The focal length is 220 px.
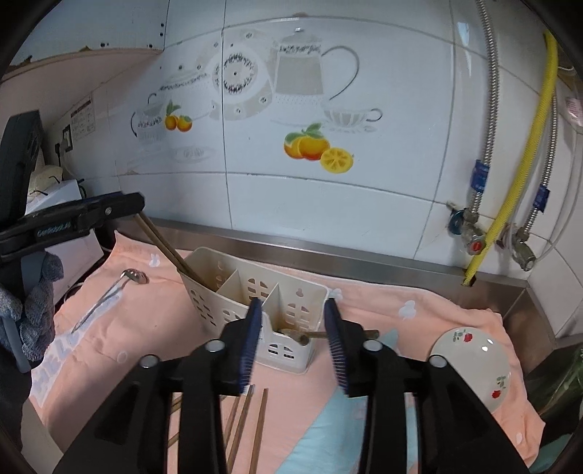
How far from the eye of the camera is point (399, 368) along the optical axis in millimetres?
66

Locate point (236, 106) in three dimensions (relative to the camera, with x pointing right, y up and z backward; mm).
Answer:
(-80, 209, -278)

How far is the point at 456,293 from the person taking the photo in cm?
32.7

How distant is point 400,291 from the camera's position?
350 millimetres

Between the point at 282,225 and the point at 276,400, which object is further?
the point at 282,225

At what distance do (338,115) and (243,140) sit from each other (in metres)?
0.146

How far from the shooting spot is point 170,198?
407mm

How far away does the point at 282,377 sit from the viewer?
0.966 feet

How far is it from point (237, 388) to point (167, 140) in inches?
16.54

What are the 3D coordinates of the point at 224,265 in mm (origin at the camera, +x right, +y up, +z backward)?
(-96, -25, -313)

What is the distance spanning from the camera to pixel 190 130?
12.37 inches

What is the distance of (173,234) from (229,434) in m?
0.386

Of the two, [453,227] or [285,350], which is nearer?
[285,350]

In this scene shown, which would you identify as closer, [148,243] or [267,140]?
[267,140]

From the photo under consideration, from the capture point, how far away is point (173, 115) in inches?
11.89

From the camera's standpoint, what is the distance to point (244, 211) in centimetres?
38.1

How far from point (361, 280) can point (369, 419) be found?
0.330m

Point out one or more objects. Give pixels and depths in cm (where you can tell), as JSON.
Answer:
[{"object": "glossy glazed dish", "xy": [473, 364]}, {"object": "shiny metal spoon", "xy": [134, 276], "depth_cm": 40.9}]
